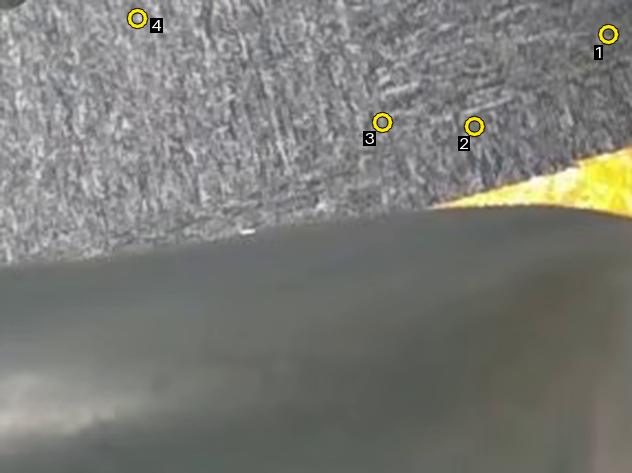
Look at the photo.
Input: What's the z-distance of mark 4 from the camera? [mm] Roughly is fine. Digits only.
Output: 717
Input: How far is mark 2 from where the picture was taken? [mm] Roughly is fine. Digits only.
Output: 660
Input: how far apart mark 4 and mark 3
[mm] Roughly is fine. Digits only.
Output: 206
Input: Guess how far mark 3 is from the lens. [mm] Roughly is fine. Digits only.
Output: 672
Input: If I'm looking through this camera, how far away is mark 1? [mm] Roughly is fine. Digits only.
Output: 649
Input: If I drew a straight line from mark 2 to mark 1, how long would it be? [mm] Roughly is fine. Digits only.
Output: 100
